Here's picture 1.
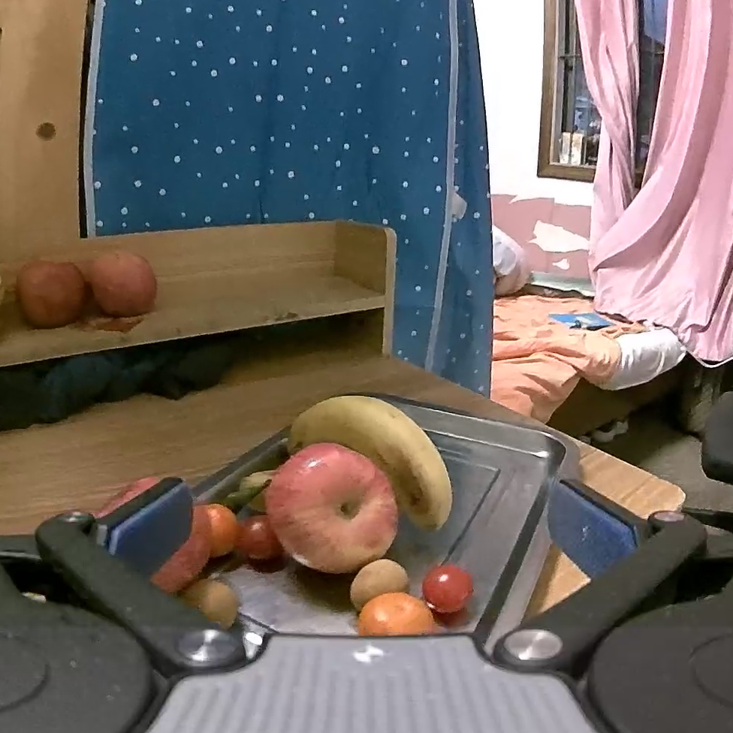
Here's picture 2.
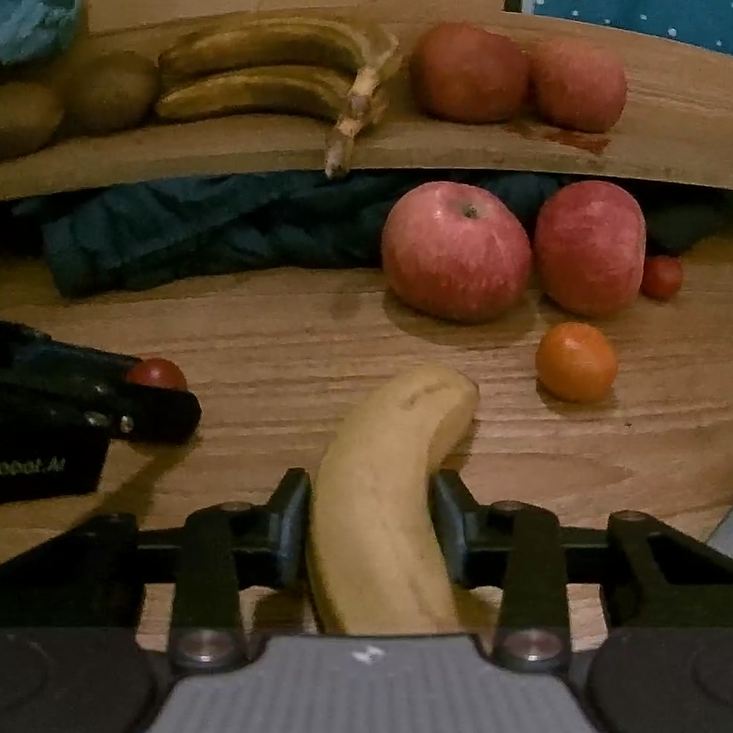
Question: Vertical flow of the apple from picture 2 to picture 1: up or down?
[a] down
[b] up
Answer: a

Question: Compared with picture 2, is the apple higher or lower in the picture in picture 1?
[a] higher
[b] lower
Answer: b

